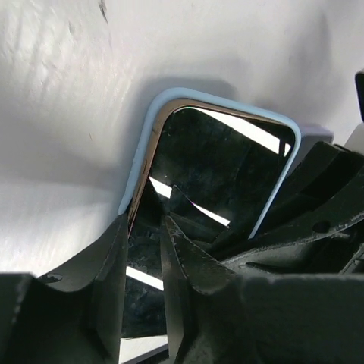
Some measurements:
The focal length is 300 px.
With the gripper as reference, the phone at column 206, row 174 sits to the right.
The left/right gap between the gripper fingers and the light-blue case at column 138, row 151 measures 0.1 cm left.
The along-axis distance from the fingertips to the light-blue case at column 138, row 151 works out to 2.9 cm.
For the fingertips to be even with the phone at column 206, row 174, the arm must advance 2.5 cm.
